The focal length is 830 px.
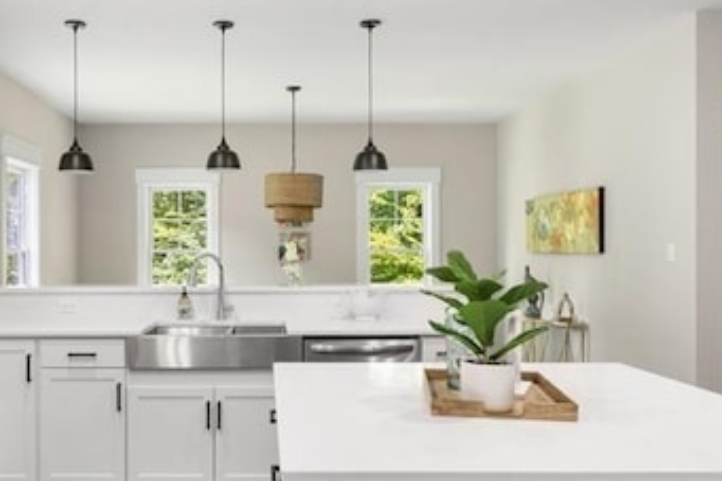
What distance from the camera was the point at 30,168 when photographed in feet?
21.5

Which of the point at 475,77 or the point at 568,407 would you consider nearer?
the point at 568,407

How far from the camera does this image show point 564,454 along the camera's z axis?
5.35 ft

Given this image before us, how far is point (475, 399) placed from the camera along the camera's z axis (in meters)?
2.04

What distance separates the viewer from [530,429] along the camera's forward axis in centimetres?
187

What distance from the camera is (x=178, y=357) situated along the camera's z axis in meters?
4.02

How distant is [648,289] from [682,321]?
0.46 meters

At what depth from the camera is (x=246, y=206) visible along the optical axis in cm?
839

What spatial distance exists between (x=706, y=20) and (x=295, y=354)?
295 centimetres

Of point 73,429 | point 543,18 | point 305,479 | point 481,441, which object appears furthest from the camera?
point 543,18

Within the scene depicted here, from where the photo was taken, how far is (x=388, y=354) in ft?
13.6

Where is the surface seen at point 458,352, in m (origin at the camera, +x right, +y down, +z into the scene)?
(0.25, 0.30, 2.20)

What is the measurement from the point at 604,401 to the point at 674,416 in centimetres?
22

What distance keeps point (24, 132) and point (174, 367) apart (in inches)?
128

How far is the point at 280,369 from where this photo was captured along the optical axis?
2.68 m

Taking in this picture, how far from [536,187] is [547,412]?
577cm

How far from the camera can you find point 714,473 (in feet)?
5.00

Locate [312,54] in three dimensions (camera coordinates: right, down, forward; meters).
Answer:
(-0.33, -1.22, 5.49)

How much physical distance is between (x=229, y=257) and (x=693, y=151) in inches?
188

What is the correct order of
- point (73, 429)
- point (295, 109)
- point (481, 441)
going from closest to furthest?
point (481, 441), point (73, 429), point (295, 109)

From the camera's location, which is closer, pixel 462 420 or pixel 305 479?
pixel 305 479

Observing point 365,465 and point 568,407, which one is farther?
point 568,407

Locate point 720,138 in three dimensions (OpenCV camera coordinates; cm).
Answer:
(197, -56, 486)
